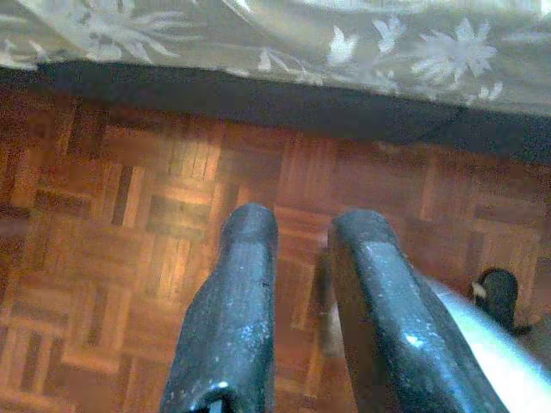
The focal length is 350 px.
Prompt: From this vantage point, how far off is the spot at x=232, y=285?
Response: roughly 2.5 in

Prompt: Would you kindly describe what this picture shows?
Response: Two dark gripper fingers point out over a brown parquet floor, with a patterned pale fabric along the top edge and a blurry white object at the lower right.

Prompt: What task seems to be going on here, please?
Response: No clear task can be made out; the gripper is simply held above the floor, with nothing plainly in its grasp.

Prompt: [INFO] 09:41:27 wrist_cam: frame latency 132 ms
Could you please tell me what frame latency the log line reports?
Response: 132 ms

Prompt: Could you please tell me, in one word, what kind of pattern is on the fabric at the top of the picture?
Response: Floral

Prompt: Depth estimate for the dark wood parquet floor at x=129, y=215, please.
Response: roughly 30.4 in

